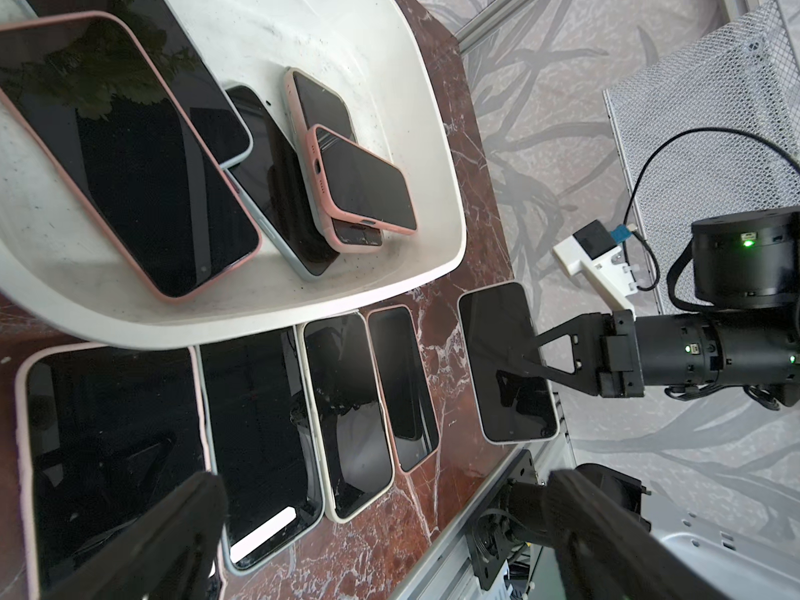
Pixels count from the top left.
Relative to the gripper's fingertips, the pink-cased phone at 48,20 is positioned 17.4 cm left, 12.9 cm up and 15.5 cm forward.
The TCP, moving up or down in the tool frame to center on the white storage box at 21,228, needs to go 4.2 cm up.
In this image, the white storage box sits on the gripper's left.
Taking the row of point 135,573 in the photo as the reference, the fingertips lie above it.
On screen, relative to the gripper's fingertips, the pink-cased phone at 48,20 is higher.
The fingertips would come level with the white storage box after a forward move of 9.9 cm.
